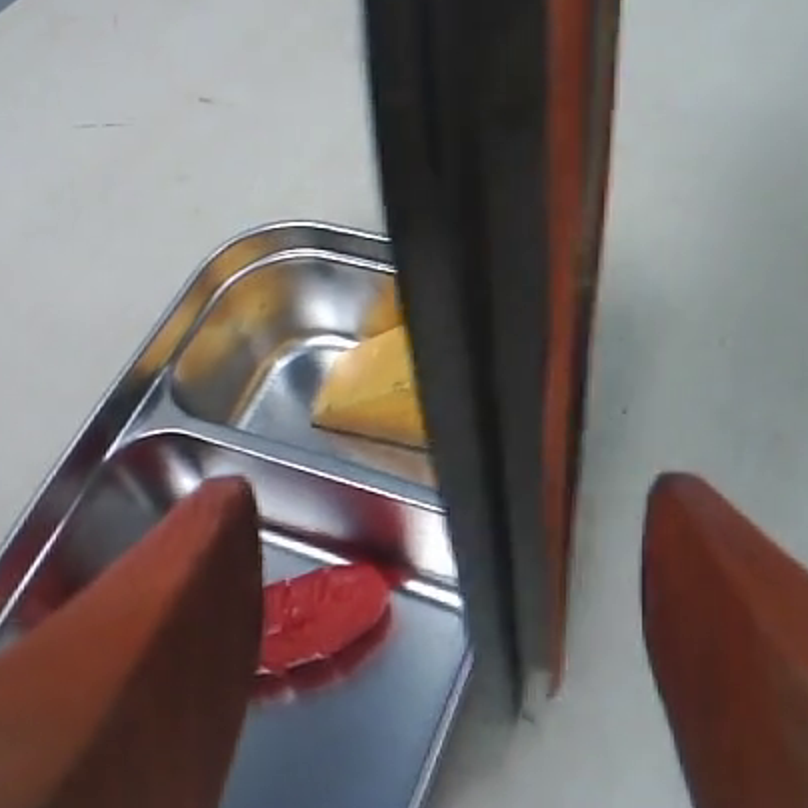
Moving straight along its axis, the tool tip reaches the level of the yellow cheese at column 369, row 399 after 22 centimeters.
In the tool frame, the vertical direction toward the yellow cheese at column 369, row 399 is down.
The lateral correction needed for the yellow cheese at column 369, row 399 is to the left.
